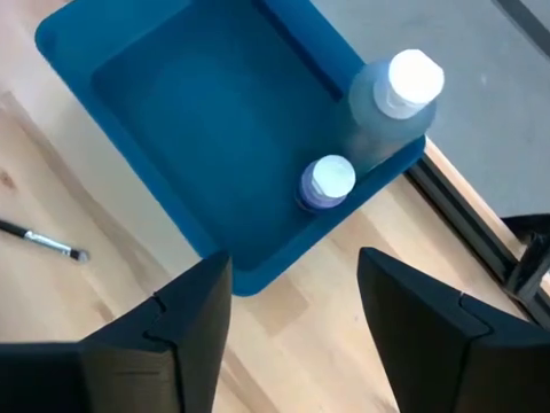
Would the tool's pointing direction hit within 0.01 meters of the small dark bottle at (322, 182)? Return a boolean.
False
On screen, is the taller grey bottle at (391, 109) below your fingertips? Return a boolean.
False.
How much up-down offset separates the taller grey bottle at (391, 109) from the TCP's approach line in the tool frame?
Up 0.034 meters.
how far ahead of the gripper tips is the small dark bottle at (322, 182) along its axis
0.126 meters.
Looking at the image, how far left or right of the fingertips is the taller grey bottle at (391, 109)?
Right 0.051 meters.
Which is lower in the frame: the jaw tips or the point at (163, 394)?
The point at (163, 394).
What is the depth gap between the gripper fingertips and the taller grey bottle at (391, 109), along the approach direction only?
0.096 meters.
